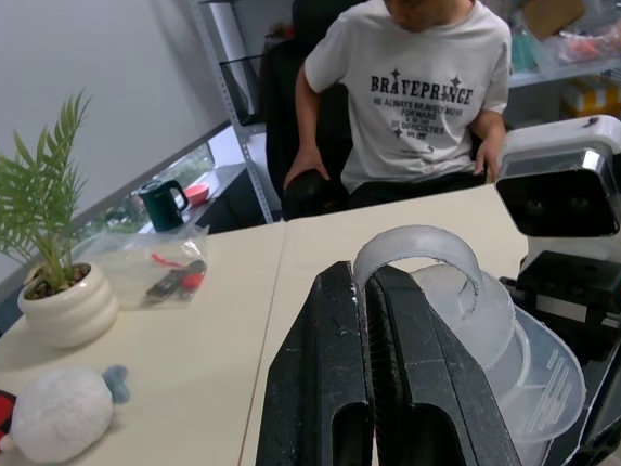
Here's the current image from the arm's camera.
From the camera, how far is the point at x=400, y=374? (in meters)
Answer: 0.066 m.
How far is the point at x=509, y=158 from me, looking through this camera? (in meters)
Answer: 0.176 m.
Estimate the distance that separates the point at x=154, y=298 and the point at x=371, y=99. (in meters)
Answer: 0.688 m.
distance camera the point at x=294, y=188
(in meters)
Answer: 1.031 m.
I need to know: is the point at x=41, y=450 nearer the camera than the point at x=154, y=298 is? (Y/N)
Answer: Y.
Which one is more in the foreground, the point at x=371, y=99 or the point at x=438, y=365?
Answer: The point at x=438, y=365.
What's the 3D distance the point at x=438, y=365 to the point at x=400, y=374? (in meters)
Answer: 0.006 m.
